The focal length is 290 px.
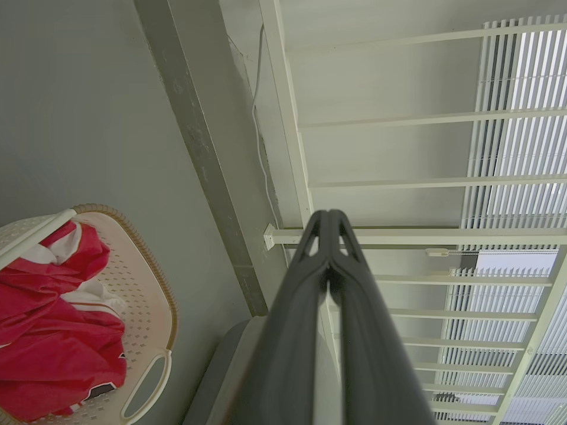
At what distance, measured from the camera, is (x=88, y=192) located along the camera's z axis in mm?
499

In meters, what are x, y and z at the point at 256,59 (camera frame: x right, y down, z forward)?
(-0.084, -0.477, 0.883)

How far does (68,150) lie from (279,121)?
660 mm

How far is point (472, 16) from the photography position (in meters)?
0.70

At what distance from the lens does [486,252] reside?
94.4 cm

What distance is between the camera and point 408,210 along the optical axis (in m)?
1.02

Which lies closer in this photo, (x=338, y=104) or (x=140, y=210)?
(x=140, y=210)

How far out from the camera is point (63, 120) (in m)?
0.46

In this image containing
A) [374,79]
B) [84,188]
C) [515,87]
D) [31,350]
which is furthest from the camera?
[374,79]

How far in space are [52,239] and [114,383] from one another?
221 mm

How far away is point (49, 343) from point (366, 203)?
3.064 ft

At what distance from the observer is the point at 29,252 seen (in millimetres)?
334

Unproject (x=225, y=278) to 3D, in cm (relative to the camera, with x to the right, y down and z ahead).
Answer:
(-17.6, 20.1, 90.9)

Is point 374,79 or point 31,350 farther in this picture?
point 374,79

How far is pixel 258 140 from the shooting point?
0.90 metres

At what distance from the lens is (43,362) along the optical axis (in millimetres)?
370

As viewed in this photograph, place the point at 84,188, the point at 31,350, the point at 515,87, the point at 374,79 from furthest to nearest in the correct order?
the point at 374,79, the point at 515,87, the point at 84,188, the point at 31,350

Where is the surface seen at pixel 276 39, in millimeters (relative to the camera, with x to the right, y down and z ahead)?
(-19, -415, 668)

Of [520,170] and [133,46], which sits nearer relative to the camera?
[133,46]

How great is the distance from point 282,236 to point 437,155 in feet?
2.05

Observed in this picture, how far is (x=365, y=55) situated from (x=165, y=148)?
0.64m

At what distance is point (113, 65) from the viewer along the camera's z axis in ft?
1.77

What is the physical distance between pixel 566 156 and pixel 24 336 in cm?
124.5
